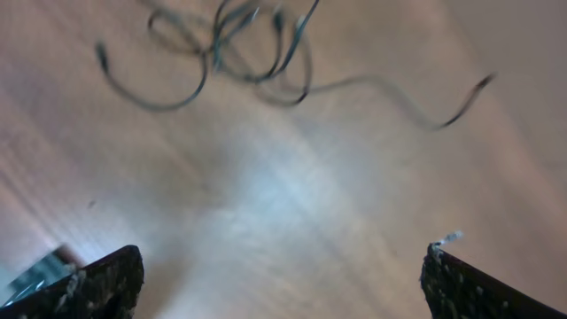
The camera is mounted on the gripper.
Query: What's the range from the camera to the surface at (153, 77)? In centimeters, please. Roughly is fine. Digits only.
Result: 42
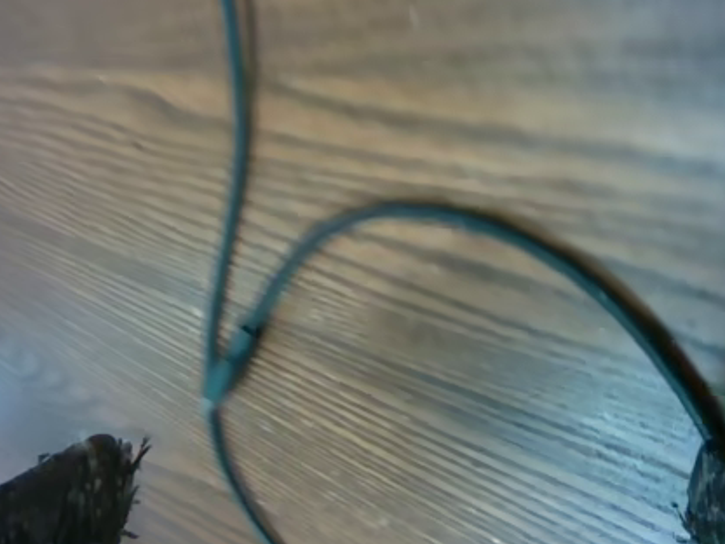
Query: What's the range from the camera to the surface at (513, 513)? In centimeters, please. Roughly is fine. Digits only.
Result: 14
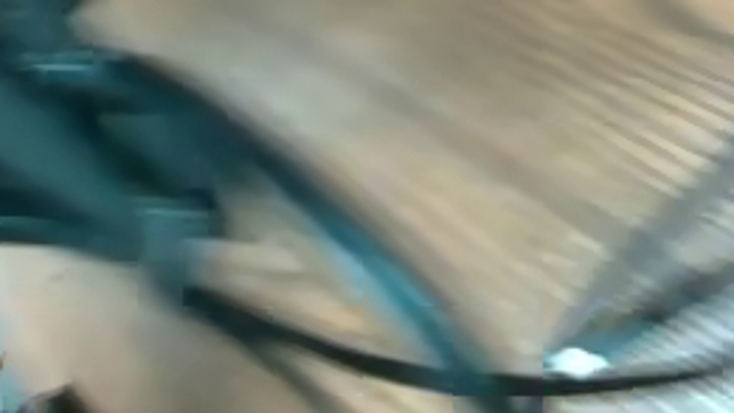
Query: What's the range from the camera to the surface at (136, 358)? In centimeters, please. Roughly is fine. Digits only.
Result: 51
